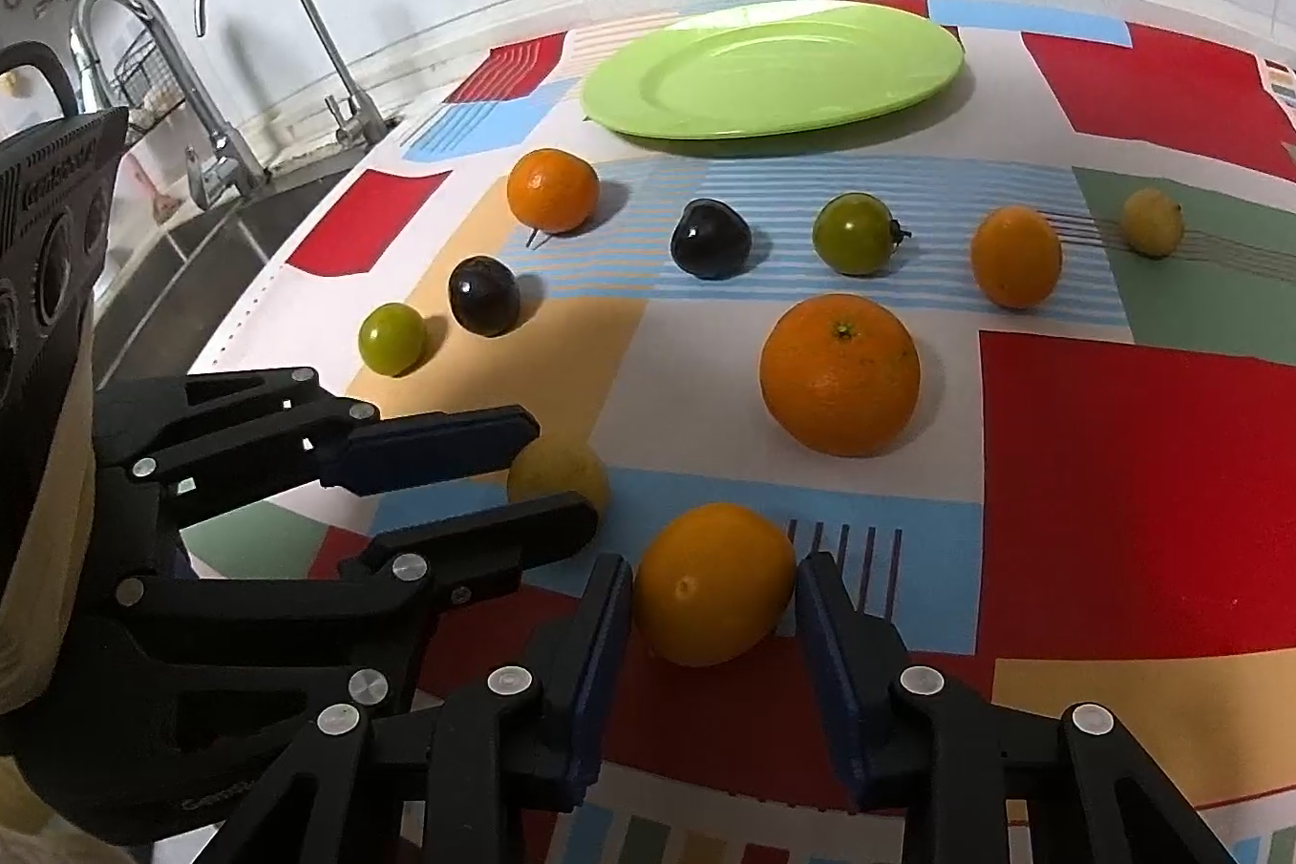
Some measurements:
Starting your eye at the faucet in the image and moving it to the large orange at [839, 373], does your gaze move right or left?
[A] right
[B] left
[A] right
If the picture were mirrored vertically, on which side of the green tomato at [855, 234] would the small yellow fruit at [1152, 221] show up, right or left?
[A] right
[B] left
[A] right
If the faucet and the large orange at [839, 373] traded places in a tray, with the faucet moving to where the large orange at [839, 373] is, which way in the image would the faucet move, left or right?
[A] left
[B] right
[B] right
Say someone nudges the small yellow fruit at [1152, 221] straight toward the middle of the picture. Would it slide left or right?
[A] right
[B] left
[B] left
